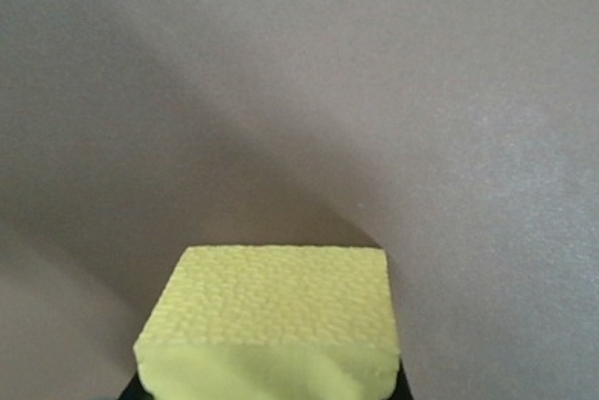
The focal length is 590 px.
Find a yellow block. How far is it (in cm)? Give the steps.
Pixel: (269, 347)
Edges: (145, 387), (392, 387)
Size in the image = 392 - 145 = 247 px
True size ≈ 5.4 cm
Depth = focal length * true size / size in the image = 590 * 5.4 / 247 = 12.9 cm
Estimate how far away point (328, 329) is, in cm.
12.8
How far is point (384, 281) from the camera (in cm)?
15.3
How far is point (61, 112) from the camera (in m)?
0.17
